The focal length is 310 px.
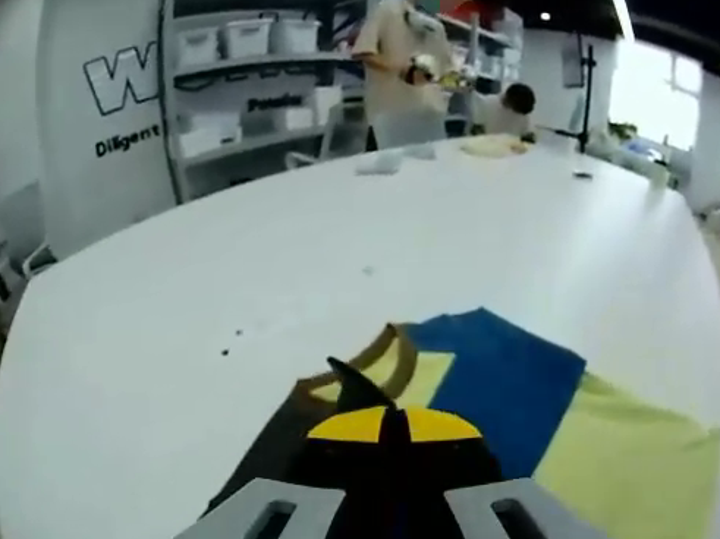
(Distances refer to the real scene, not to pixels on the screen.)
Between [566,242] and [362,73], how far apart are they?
9.373 ft

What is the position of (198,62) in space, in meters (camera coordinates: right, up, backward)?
(-0.986, 1.199, -1.351)

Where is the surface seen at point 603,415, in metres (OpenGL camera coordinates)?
(0.234, -0.146, -0.211)

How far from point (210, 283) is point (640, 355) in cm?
60.8

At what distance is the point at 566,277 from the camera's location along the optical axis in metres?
0.41

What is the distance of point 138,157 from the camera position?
1.75 metres

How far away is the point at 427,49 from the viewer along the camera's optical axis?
1211 millimetres

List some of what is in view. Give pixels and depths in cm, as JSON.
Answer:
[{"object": "white table", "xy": [282, 268], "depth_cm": 46.1}, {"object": "person", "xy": [406, 78], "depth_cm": 111.5}, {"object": "shirt", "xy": [619, 465], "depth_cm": 16.2}]

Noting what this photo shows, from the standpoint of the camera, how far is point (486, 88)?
10.812 feet

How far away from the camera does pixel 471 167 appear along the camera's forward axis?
0.92 m

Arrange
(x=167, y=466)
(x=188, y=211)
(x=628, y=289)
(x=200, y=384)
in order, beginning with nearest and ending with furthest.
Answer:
1. (x=167, y=466)
2. (x=200, y=384)
3. (x=628, y=289)
4. (x=188, y=211)

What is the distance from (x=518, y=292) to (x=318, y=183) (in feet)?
1.91

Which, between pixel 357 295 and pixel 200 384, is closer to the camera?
pixel 200 384

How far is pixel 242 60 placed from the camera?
1.44m

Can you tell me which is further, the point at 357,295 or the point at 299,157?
the point at 299,157

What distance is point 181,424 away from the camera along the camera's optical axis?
24.1 cm

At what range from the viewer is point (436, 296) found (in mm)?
391

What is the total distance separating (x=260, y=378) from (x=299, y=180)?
0.64 meters
